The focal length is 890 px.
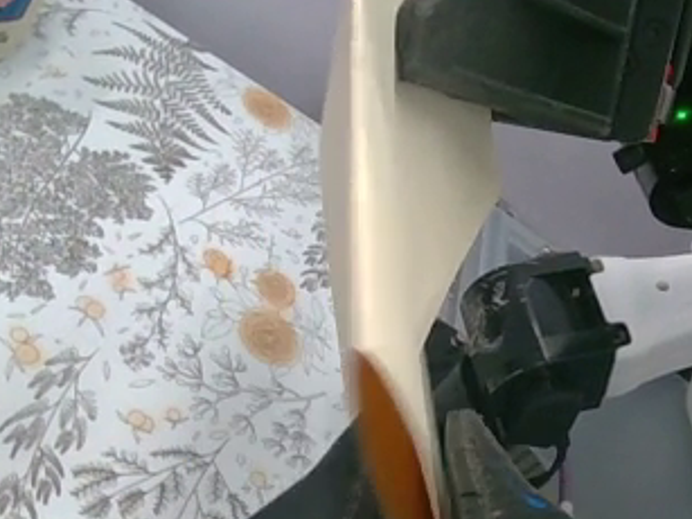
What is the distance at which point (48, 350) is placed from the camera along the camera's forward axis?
1.460 feet

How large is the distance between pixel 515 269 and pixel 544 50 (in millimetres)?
291

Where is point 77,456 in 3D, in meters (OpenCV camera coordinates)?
(-0.123, 0.092, 0.416)

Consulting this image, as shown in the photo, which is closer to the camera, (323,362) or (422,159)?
(422,159)

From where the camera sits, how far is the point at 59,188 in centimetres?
51.6

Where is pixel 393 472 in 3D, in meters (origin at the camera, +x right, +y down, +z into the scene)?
(0.006, 0.026, 0.107)

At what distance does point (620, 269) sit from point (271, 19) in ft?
1.19

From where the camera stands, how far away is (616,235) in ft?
2.57

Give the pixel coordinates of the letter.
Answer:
[404,172]

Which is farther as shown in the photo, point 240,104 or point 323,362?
point 240,104

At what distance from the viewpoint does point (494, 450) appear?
117 millimetres

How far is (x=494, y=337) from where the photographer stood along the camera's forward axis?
46.2 centimetres

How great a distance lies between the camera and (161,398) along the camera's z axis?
0.46 meters

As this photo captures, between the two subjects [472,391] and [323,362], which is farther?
[323,362]

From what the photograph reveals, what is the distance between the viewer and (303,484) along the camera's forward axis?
0.10 m

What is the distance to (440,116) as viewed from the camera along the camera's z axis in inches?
6.81

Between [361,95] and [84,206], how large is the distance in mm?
409

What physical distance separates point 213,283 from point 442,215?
0.38 m
